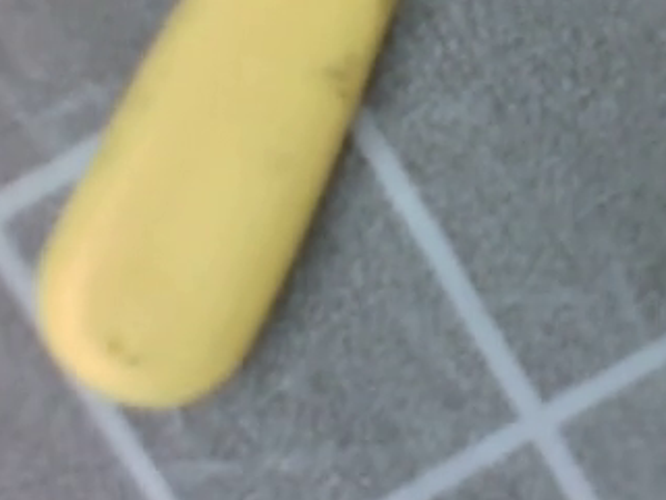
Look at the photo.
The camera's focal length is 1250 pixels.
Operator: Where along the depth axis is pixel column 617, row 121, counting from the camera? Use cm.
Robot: Approx. 13.7 cm
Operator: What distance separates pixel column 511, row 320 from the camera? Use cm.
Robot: Approx. 14.0 cm
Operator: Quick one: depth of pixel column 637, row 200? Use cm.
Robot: Approx. 13.8 cm
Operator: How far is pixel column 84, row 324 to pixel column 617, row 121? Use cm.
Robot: Approx. 6.1 cm
